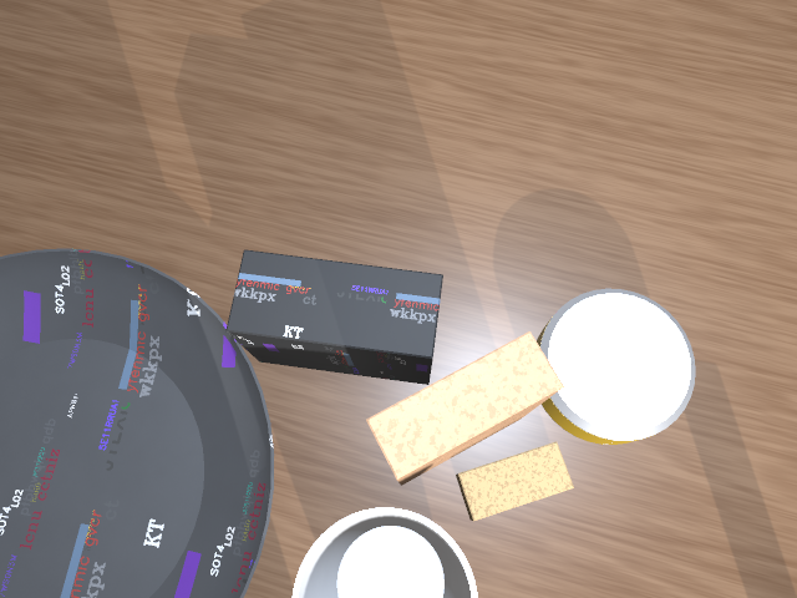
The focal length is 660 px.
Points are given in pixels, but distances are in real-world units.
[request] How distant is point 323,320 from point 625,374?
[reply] 16.6 centimeters.
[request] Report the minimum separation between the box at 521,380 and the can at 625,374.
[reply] 1.5 centimeters.
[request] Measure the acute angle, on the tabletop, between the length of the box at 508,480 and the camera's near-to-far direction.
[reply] 76°.
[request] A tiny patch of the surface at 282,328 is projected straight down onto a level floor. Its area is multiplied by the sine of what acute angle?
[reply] 90°.
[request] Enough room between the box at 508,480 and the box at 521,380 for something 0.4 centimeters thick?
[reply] Yes.
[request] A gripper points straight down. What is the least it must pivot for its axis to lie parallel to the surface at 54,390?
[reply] 90°.
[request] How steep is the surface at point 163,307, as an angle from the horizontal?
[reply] 35°.
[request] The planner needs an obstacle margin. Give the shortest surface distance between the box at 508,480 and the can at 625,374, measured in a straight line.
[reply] 1.1 centimeters.
